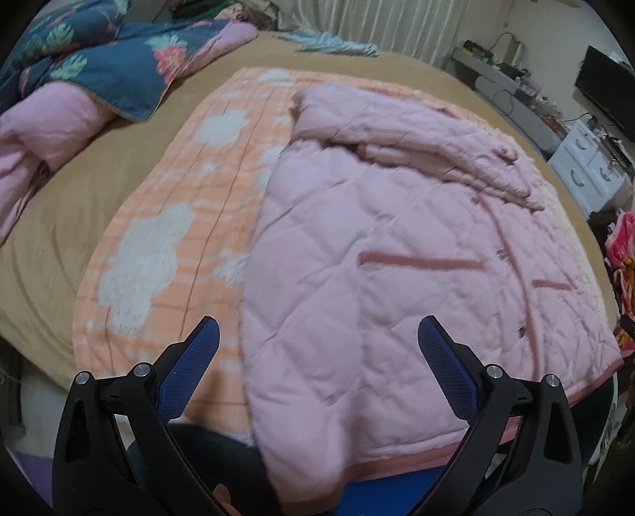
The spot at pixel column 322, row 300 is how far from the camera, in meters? approx. 0.169 m
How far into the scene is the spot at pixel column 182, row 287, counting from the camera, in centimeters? approx. 19.1 cm
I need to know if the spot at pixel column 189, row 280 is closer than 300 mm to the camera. yes
